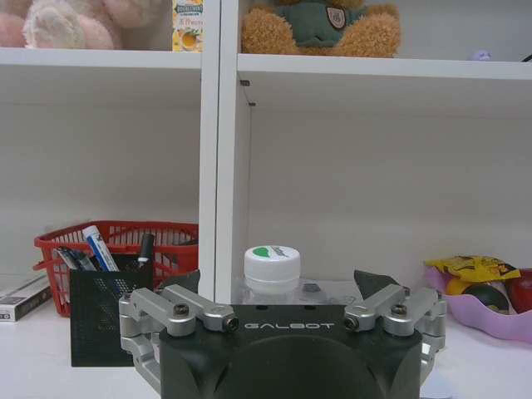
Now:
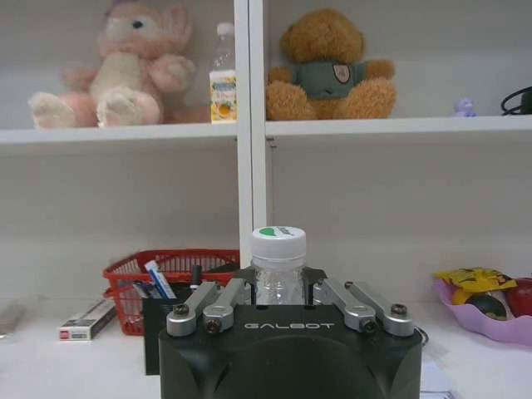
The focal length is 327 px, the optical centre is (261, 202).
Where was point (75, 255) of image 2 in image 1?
[14, 223]
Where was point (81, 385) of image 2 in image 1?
out of view
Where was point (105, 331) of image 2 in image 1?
[38, 312]
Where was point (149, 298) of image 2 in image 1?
[78, 269]
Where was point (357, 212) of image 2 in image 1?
[344, 188]
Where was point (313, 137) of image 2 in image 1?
[298, 82]
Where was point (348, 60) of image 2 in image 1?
[344, 4]
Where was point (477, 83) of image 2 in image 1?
[488, 46]
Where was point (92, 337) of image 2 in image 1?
[18, 319]
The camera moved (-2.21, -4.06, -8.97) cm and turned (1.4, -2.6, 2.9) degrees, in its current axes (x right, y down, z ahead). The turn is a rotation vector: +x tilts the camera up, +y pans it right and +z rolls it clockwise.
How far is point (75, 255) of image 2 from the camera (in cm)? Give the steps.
Match in image 1: (14, 223)
Lens distortion: small
Corrected for the turn = (14, 223) rotated by (-1.4, 2.6, -2.9) degrees = (38, 242)
Disparity in x = 38 - 75 = -37 px
Pixels from centre = 38 - 261 = -223 px
Depth = (focal length * move right - pixels from centre * move ahead) / disparity = (327 * (-2.21) - (-223) * (-8.97)) / (-37) = (-722.67 - 2000.31) / (-37) = -2722.98 / (-37) = 73.6 cm
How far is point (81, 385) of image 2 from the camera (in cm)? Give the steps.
Match in image 1: out of view, so can't triangulate
Depth ≈ 42.8 cm
